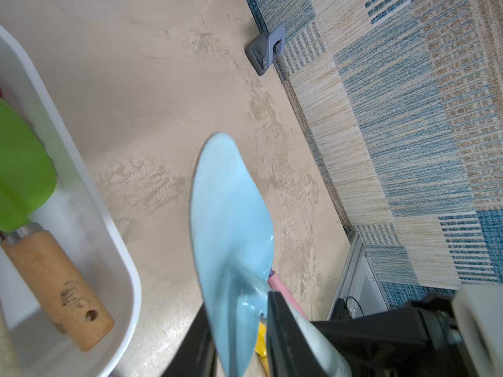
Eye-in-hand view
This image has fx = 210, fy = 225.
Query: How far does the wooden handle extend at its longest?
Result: 8.9 centimetres
